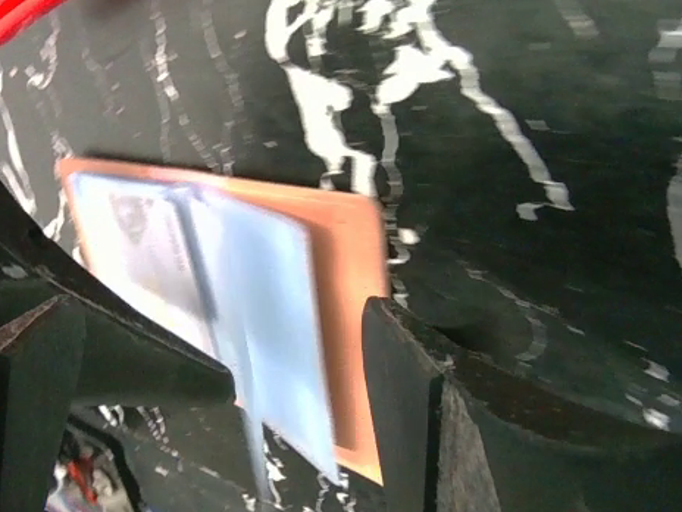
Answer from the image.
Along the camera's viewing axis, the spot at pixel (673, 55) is 12.6 centimetres out.
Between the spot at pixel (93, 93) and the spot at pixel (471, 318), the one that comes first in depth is the spot at pixel (471, 318).
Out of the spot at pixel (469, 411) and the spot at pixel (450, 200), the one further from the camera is the spot at pixel (450, 200).
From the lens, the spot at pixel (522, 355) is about 17.6 centimetres away.
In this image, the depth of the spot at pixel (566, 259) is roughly 15.7 centimetres.
